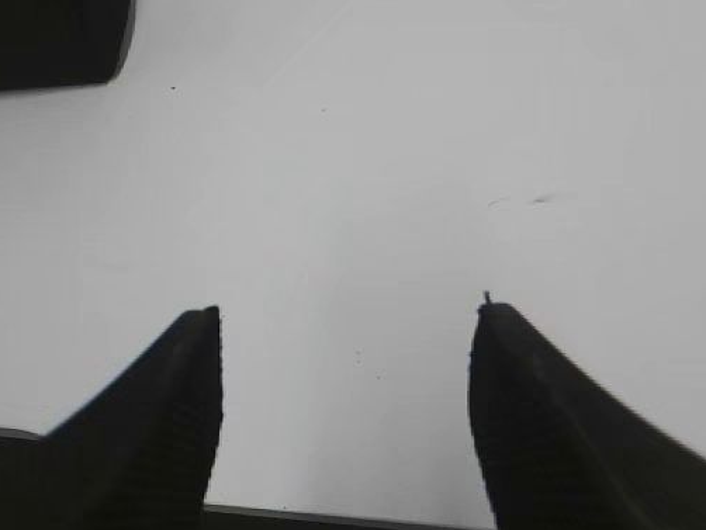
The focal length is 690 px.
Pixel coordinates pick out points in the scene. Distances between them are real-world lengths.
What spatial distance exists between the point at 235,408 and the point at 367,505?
0.073 m

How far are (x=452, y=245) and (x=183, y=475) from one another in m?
0.280

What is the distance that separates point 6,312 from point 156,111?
0.466ft

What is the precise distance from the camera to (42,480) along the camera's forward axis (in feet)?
0.237

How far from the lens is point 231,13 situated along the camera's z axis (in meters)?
0.452

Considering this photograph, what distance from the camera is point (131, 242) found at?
0.364 metres

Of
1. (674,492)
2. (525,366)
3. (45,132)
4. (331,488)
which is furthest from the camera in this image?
(45,132)

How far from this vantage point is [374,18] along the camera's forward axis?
0.451 m

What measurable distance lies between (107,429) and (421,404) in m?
0.251

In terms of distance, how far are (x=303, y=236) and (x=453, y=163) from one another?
0.321 ft

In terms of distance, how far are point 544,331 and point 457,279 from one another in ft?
0.161

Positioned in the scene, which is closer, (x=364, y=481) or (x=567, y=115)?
(x=364, y=481)

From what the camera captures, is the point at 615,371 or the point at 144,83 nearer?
the point at 615,371

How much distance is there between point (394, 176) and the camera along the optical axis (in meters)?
0.386

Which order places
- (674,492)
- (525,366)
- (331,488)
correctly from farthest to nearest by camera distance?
(331,488), (525,366), (674,492)

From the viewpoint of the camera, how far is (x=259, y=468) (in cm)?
30.7

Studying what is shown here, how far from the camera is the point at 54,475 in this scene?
0.073 meters

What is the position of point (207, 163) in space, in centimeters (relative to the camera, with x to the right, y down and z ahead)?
(-8.3, -5.8, 39.0)

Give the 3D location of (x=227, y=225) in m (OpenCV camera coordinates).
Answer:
(-0.067, -0.021, 0.369)

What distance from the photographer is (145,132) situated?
0.401 meters

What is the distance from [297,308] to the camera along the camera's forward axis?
34.5 cm

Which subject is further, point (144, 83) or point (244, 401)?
point (144, 83)

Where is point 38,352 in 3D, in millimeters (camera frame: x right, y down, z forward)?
(-149, 41, 333)
